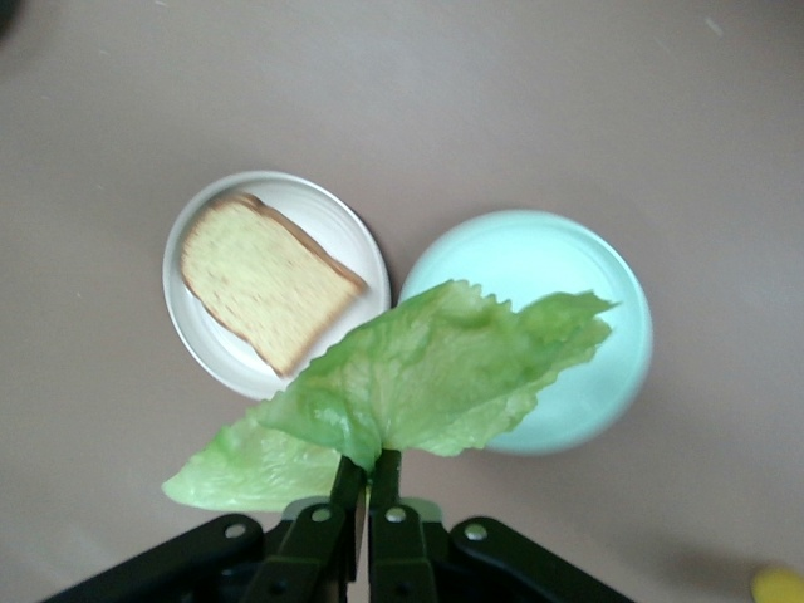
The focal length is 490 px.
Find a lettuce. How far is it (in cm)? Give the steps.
Pixel: (445, 371)
Endpoints: (203, 506), (591, 293)
Size in pixels = √((591 - 203)² + (506 - 293)²) = 443 px
True size ≈ 13.8 cm
Distance from the camera = focal length × true size / size in pixels = 490 × 13.8 / 443 = 15.3 cm
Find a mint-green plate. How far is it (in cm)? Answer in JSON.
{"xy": [523, 254], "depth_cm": 39.2}
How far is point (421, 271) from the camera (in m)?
0.39
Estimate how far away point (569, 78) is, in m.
0.37
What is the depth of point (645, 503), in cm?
43.8
